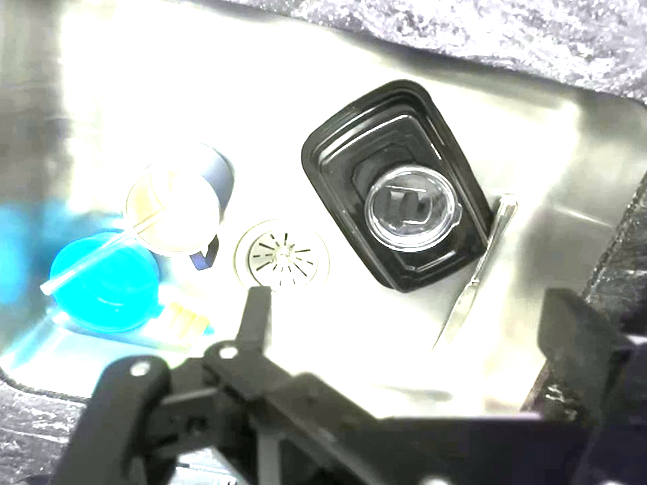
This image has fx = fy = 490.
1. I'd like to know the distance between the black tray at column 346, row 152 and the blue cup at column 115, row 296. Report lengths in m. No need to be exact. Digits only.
0.33
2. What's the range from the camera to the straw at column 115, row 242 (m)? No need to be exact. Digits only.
0.54
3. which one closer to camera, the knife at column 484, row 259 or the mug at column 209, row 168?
mug
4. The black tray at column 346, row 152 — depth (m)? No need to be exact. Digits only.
0.49
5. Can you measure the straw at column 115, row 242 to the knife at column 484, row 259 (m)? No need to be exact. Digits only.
0.42
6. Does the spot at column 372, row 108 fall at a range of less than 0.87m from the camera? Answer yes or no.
Yes.
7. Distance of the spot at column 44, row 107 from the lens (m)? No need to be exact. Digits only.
0.50
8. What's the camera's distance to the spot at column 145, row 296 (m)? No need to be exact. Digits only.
0.58
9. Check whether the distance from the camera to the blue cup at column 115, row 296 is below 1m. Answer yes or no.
Yes.
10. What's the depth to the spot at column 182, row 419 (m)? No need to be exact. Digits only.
0.11
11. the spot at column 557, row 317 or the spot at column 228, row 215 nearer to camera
spot at column 557, row 317
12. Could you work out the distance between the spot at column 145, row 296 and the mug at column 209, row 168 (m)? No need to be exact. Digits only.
0.19
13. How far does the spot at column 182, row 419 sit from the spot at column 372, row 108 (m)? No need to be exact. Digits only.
0.43
